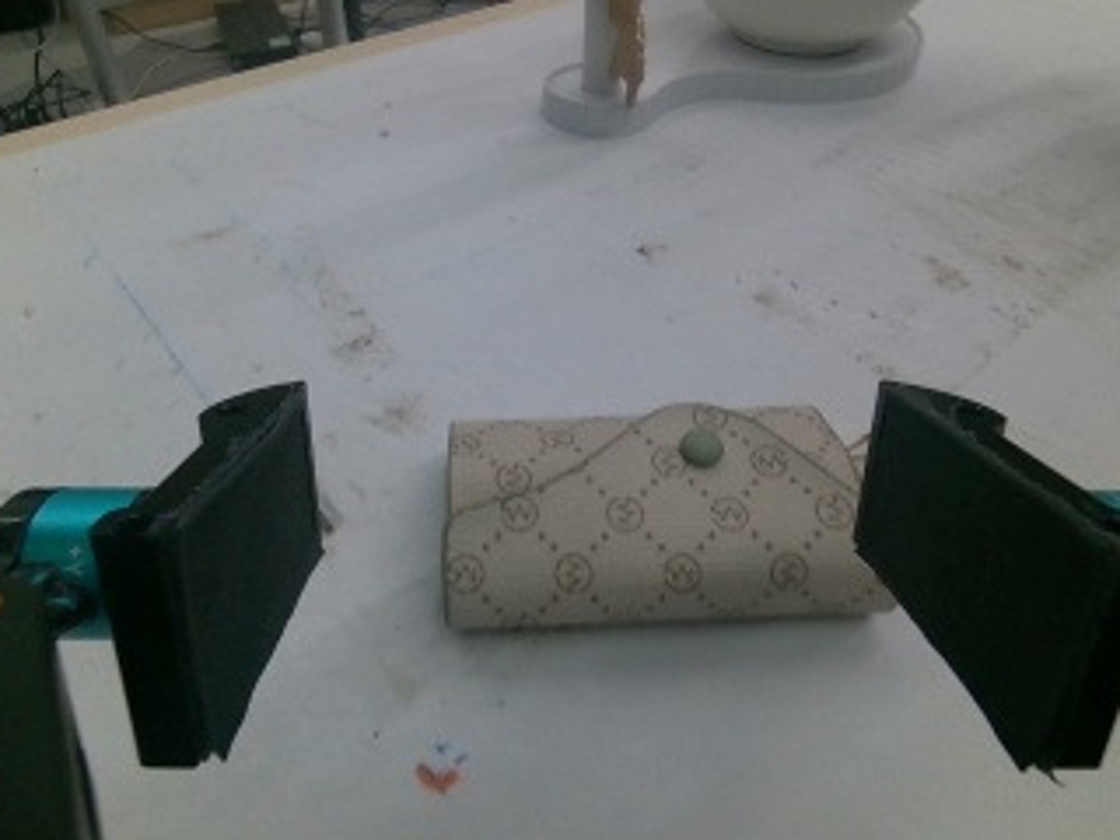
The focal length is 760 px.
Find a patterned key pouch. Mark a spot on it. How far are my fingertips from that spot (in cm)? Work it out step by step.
Where the fingertips would meet: at (586, 470), depth ~ 11.4 cm
Patterned key pouch: at (656, 519), depth ~ 17.5 cm
Ahead = object depth - fingertip depth = 17.5 - 11.4 = 6.1 cm
Right of the fingertips ~ 2.1 cm
Down from the fingertips ~ 1.5 cm
Distance = sqrt(ahead**2 + right**2 + down**2) = sqrt(6.1**2 + 2.1**2 + 1.5**2) = 6.6 cm
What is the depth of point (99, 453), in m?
0.23
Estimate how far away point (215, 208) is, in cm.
32.6
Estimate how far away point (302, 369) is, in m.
0.25
